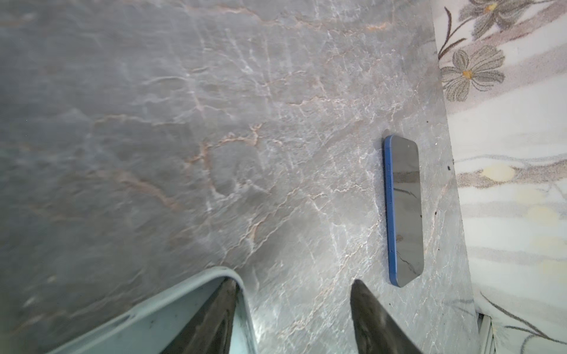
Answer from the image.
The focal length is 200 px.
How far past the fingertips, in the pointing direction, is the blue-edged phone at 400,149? 0.141 meters
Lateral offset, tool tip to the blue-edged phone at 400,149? 0.123 meters right
